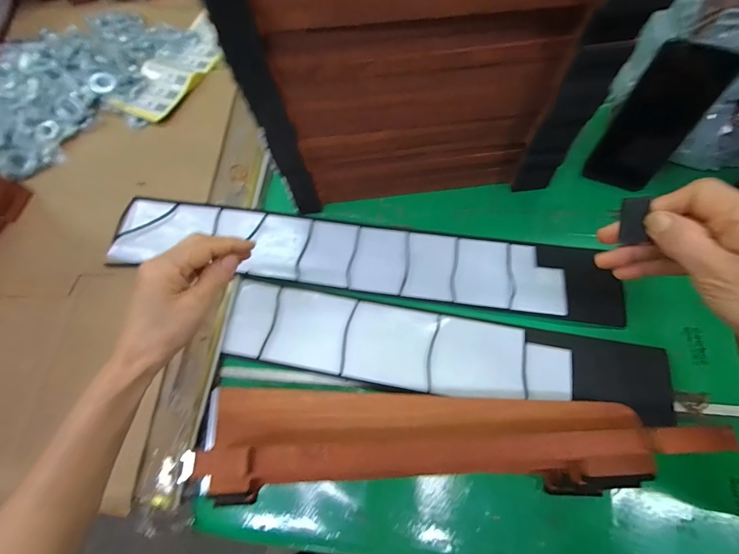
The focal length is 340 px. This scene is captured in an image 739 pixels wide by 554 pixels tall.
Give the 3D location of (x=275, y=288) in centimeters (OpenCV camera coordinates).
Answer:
(-11.8, 1.5, 43.1)

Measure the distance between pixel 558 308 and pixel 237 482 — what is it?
14.70 inches

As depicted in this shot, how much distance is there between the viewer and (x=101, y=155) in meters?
0.540

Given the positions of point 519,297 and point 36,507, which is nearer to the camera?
point 36,507

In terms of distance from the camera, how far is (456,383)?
37.7 cm

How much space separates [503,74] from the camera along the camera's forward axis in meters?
0.335

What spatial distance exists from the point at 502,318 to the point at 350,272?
0.627 ft

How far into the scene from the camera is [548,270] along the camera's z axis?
0.422 m

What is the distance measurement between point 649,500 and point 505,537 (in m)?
0.142

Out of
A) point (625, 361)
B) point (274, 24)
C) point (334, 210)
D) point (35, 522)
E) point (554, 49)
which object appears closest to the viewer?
point (35, 522)

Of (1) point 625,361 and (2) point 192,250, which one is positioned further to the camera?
(1) point 625,361

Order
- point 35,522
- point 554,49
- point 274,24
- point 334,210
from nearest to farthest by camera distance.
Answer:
point 35,522
point 274,24
point 554,49
point 334,210

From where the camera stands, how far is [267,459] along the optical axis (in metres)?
0.215

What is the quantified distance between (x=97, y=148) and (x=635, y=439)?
2.443 feet

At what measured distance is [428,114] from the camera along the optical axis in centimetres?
37.7

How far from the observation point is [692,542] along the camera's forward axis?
31.7 cm

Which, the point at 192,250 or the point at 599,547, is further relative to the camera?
the point at 599,547

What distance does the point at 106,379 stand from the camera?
0.766 feet

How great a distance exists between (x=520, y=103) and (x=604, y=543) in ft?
1.432

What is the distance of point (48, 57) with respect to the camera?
550 mm

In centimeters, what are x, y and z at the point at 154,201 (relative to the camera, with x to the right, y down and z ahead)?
(-31.1, -11.0, 49.9)

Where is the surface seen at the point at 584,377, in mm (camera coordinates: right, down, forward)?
(233, 109, 372)

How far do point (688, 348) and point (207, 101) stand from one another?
29.59 inches
